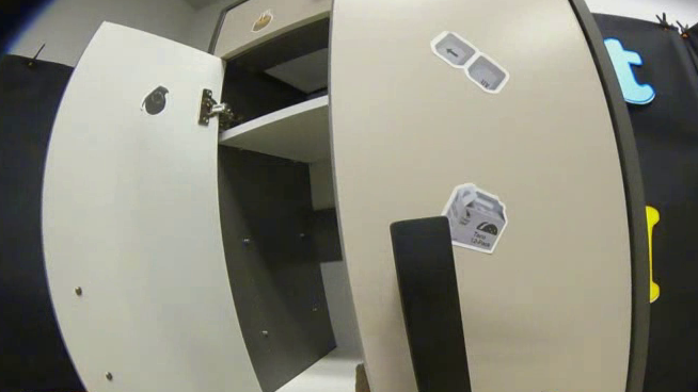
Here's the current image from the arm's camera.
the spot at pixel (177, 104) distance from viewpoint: 15.4 inches.
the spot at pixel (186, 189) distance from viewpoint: 15.8 inches.
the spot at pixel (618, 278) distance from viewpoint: 9.2 inches.
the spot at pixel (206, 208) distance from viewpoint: 16.9 inches.
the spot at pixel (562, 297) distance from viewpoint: 9.4 inches.
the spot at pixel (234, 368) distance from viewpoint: 15.5 inches.
